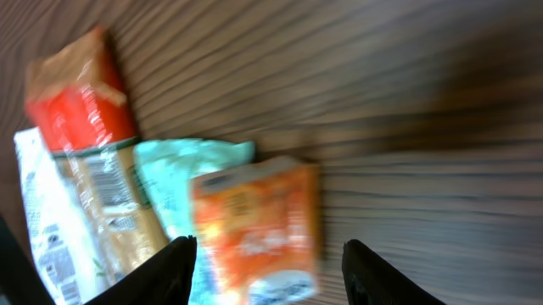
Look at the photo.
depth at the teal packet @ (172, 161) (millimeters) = 159
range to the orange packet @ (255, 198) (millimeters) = 115
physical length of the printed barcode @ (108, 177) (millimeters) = 34
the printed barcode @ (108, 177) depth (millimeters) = 187
